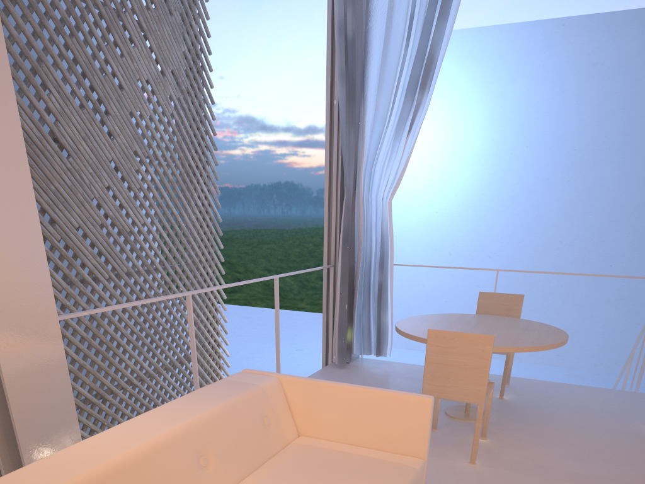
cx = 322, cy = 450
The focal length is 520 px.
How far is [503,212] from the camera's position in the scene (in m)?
7.62

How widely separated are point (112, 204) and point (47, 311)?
109 inches

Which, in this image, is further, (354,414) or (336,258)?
(336,258)

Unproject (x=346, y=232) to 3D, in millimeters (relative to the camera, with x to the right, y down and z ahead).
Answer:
(108, -997, 2368)

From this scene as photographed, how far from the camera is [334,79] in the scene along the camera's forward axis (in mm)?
2276

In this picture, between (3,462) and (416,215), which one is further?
(416,215)

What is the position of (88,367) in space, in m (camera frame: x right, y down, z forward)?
(-1.52, -0.54, 3.37)

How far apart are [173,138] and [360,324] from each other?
8.10ft

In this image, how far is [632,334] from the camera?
752cm

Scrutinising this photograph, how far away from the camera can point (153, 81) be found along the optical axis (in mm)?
3581

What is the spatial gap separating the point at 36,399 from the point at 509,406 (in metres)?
1.74

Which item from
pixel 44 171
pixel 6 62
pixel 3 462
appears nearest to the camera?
pixel 6 62

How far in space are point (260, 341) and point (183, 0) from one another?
5749mm

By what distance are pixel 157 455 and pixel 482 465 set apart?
108cm

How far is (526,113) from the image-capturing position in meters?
7.07

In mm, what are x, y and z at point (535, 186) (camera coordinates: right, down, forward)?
(3009, -3739, 7336)

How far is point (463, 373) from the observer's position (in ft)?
5.07

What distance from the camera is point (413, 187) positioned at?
800cm

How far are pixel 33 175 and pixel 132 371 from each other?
1428 mm

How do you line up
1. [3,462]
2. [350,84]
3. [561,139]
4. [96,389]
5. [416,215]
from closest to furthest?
[3,462], [350,84], [96,389], [561,139], [416,215]

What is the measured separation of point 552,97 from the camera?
6.89m

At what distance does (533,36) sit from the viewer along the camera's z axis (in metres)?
6.74

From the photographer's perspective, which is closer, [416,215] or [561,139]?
[561,139]
